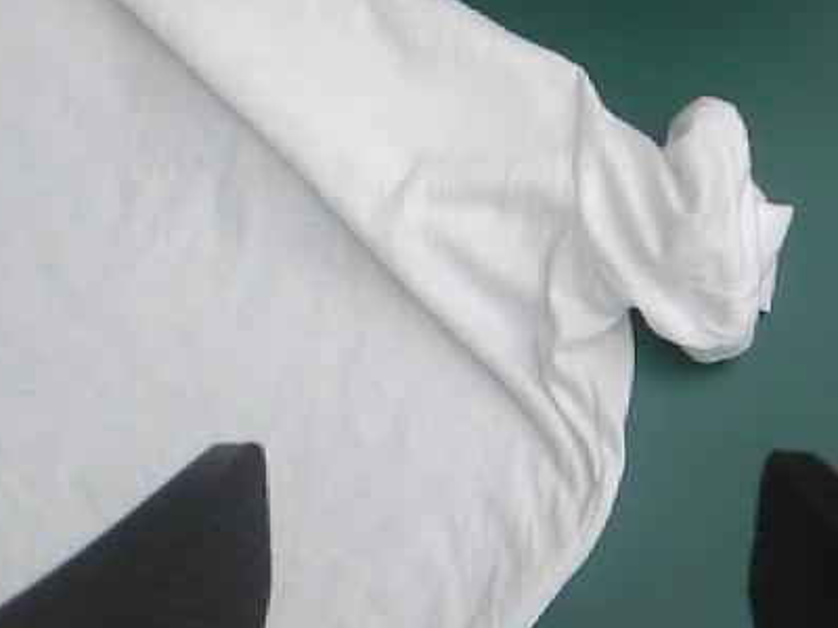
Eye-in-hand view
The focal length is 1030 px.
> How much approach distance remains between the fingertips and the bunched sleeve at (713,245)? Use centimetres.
27.9 centimetres
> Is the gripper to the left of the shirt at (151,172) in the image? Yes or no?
No
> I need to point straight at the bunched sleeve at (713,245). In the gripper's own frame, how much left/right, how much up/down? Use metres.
0.081 metres to the right, 0.070 metres down
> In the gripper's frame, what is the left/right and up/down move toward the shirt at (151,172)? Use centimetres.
15.4 centimetres to the left, 5.4 centimetres down
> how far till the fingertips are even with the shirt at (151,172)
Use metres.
0.327 metres
